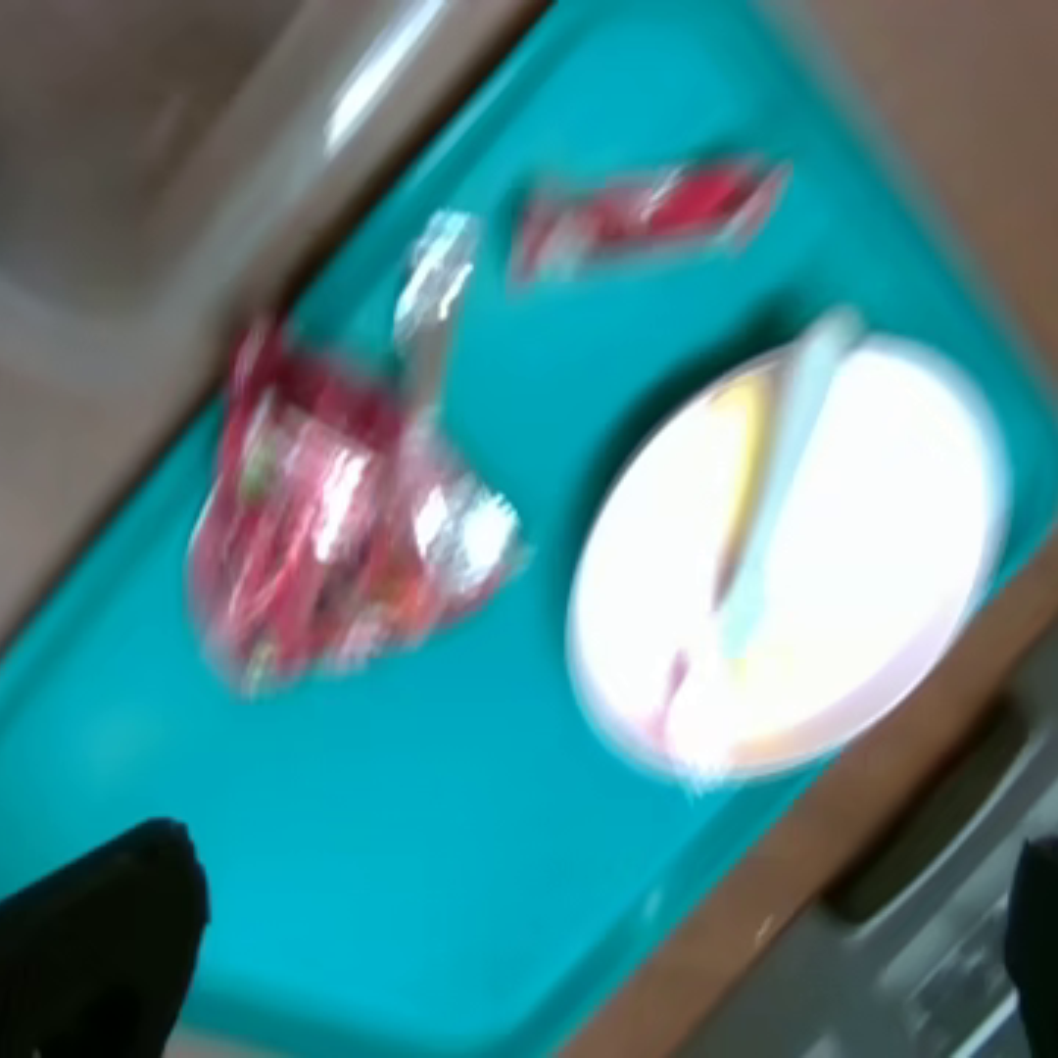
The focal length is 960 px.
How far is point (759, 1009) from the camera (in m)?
0.49
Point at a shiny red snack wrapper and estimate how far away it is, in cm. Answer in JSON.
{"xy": [354, 545], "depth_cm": 29.1}
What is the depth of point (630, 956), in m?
0.44
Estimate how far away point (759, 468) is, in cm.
34.8
